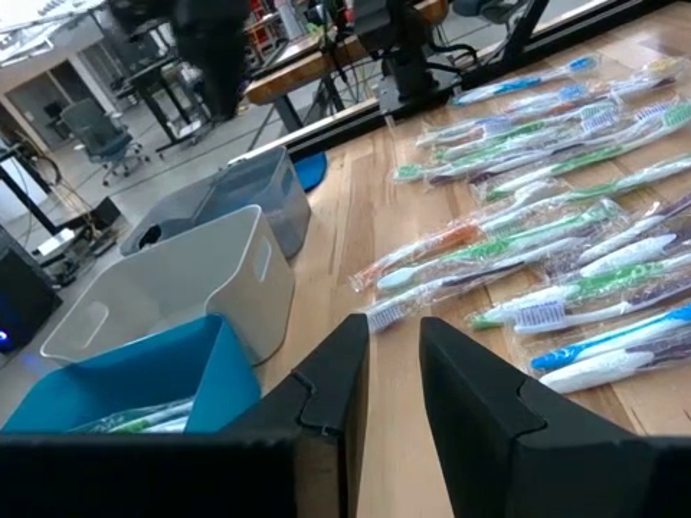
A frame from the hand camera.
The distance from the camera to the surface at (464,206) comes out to 431mm.
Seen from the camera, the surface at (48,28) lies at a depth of 4647mm.
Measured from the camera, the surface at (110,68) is 5064mm away.
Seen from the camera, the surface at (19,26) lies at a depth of 4484mm.
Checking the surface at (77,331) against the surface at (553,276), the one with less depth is the surface at (553,276).
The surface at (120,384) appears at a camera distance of 384mm.
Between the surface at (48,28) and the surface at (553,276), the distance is 5778mm.
